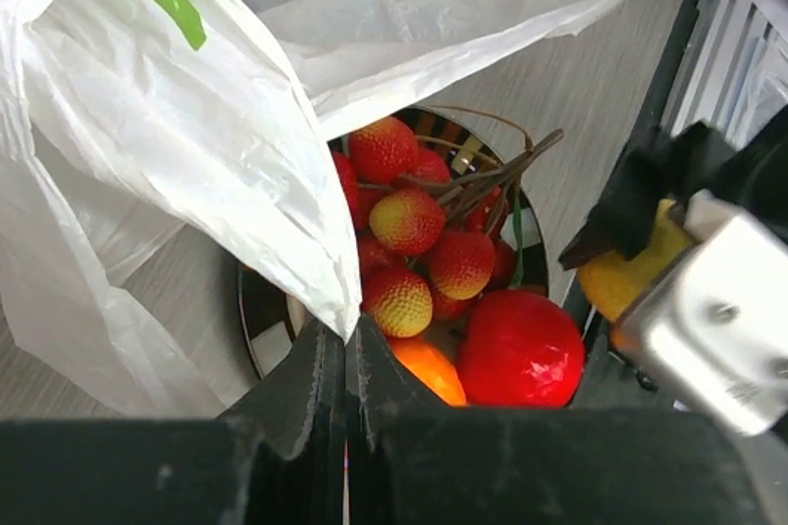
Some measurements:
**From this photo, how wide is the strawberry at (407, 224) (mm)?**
Approximately 38 millimetres.

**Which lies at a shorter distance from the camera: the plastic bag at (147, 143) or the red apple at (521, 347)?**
Going with the plastic bag.

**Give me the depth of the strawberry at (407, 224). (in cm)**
The strawberry at (407, 224) sits about 30.5 centimetres away.

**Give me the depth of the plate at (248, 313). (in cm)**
It's roughly 31.3 centimetres from the lens.

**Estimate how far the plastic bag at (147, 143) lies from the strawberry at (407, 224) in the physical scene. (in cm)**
approx 20.3 centimetres

